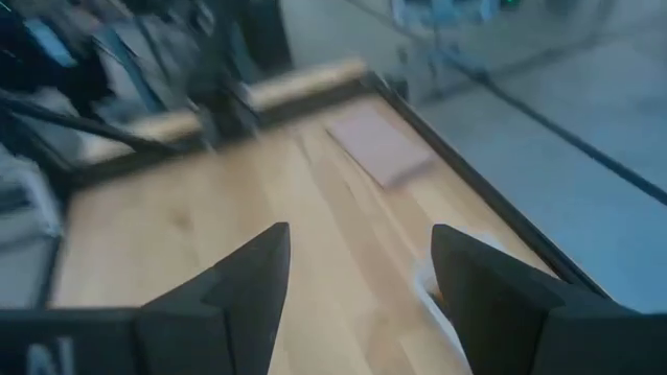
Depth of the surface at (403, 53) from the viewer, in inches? I'd say 99.7 inches.
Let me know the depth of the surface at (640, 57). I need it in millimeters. Roughly 2182 millimeters.
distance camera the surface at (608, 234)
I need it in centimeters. It's 137.0 centimeters away.
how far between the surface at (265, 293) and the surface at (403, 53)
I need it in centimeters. That's roughly 271.3 centimeters.
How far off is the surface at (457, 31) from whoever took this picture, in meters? 2.752 meters or so.
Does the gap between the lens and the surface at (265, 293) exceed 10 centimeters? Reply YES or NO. NO.
